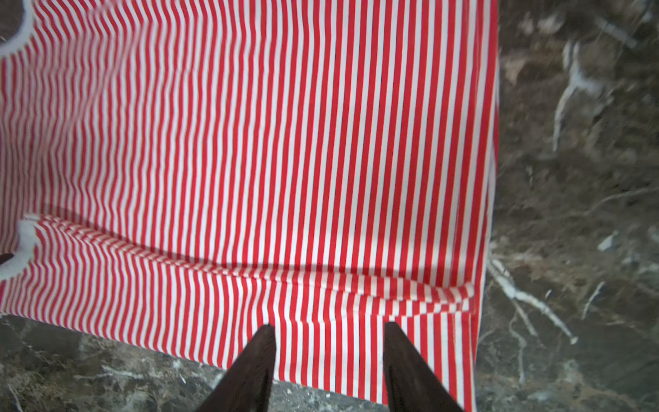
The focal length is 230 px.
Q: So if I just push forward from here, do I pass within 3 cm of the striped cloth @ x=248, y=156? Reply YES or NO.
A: NO
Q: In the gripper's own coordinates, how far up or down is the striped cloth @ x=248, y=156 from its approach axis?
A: 3.2 cm up
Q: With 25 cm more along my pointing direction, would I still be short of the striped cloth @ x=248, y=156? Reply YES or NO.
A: NO
